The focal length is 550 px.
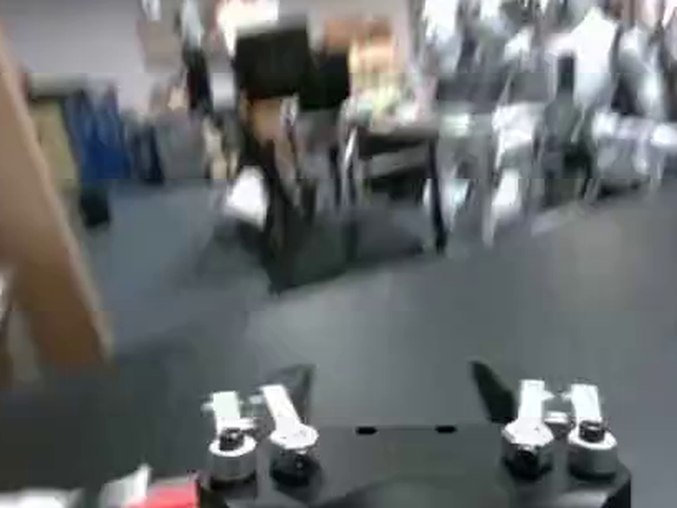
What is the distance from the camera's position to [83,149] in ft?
20.053

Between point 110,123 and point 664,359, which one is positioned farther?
point 110,123

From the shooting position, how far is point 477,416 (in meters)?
0.404

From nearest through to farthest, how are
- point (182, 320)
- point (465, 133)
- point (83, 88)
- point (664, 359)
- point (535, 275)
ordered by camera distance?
1. point (664, 359)
2. point (535, 275)
3. point (465, 133)
4. point (182, 320)
5. point (83, 88)

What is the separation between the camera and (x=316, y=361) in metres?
0.522

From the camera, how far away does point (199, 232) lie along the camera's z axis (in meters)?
4.100

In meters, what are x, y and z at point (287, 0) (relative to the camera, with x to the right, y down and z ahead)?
(-0.591, -2.956, 6.353)

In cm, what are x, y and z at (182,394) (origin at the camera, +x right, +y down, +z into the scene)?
(-14.3, 13.0, 51.4)

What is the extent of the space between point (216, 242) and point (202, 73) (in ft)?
3.700

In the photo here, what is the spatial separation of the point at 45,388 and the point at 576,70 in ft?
6.711

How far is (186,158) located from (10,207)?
495.2 centimetres

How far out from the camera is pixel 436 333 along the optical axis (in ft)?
1.730

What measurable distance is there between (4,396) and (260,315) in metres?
0.271

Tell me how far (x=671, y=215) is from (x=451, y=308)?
1.145 feet

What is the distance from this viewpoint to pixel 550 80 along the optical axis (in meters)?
2.118

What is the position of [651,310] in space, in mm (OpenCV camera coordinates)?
(289, 52, 487)

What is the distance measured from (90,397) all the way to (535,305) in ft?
1.461

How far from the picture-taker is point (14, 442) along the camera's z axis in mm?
493

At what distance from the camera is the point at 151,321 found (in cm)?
275.1

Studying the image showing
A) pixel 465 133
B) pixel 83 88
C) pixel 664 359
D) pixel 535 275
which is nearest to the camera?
pixel 664 359

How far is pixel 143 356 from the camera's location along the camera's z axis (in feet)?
1.968

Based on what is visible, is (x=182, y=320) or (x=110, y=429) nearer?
(x=110, y=429)

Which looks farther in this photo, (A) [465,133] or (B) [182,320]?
(B) [182,320]
